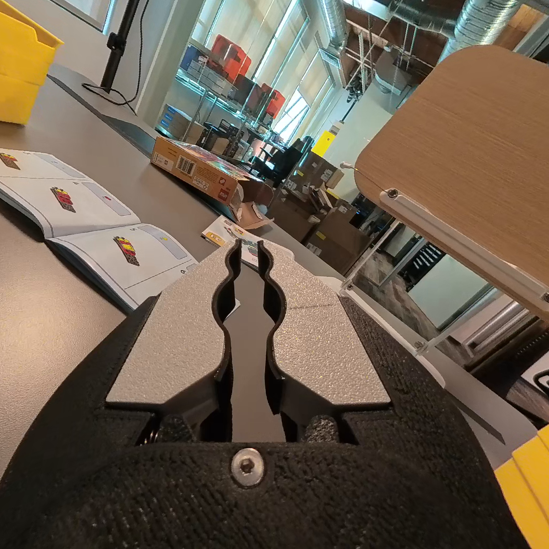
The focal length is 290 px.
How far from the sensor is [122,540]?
4.1cm

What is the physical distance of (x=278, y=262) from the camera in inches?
4.51

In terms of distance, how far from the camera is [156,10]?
8.547ft

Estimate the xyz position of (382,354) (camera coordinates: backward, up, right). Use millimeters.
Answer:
(-79, -21, 28)

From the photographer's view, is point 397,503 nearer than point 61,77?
Yes

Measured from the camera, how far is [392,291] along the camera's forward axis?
14.368 ft

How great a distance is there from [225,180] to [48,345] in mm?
349

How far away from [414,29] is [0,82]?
5.67m

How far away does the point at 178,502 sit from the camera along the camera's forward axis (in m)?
0.05

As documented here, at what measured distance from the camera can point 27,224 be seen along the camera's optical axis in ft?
0.66

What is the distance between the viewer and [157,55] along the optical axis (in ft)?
8.89

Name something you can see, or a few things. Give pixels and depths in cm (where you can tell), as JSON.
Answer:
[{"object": "open instruction booklet", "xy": [75, 207], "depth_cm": 23.3}, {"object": "wooden board", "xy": [486, 166], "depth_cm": 36.2}, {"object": "leaflet", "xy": [227, 233]}, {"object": "opened cardboard box", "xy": [201, 170], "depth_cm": 44.2}]

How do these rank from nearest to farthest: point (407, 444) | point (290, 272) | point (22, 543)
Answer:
point (22, 543), point (407, 444), point (290, 272)

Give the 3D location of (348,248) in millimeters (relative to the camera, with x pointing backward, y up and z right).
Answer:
(-2800, 254, 693)

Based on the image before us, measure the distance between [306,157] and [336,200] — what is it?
2.523ft

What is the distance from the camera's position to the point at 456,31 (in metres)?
3.34

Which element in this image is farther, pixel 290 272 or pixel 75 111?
pixel 75 111

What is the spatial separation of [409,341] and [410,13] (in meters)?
4.61
